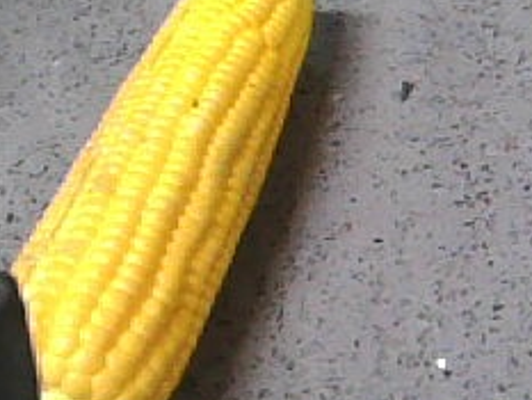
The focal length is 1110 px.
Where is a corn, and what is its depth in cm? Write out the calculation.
Position in the image: (122, 264)
Edges: (79, 157), (243, 226)
Apparent size = sqrt((243 - 79)^2 + (226 - 157)^2) = 178 px
Actual size ≈ 4.7 cm
Depth = focal length * actual size / apparent size = 1110 * 4.7 / 178 = 29.3 cm
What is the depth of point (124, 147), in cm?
29.4
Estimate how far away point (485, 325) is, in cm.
30.0
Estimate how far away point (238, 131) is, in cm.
30.6
